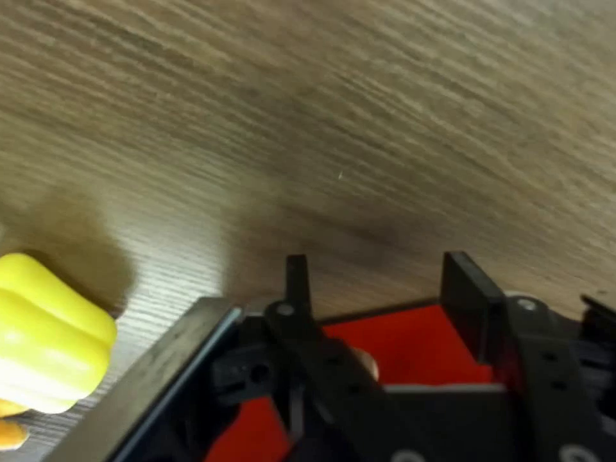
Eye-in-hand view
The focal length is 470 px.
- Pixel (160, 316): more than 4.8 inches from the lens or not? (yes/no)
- yes
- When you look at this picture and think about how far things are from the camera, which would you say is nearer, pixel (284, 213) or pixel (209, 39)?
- Pixel (209, 39) is closer.
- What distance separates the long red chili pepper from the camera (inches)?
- I don't see a long red chili pepper.
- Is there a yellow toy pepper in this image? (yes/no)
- yes
